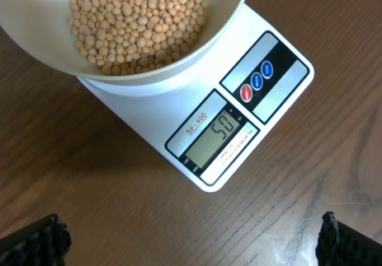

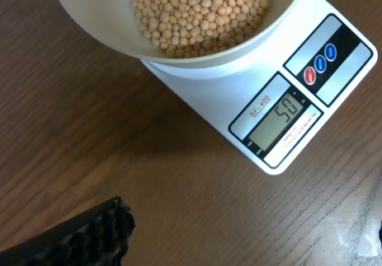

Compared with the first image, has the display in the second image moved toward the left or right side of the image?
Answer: Right
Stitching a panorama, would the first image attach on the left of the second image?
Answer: No
